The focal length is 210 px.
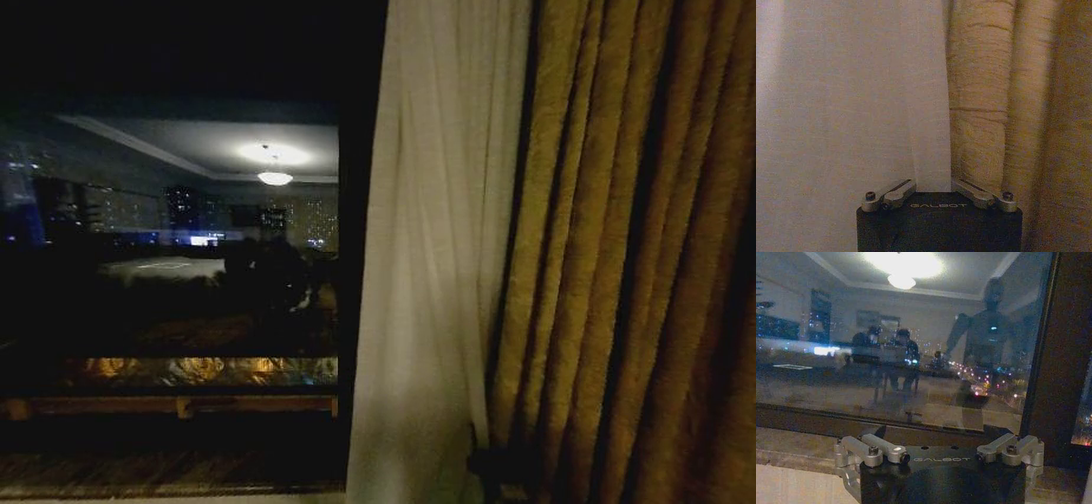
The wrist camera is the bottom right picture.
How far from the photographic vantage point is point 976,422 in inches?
28.28

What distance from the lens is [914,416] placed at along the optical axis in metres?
0.797
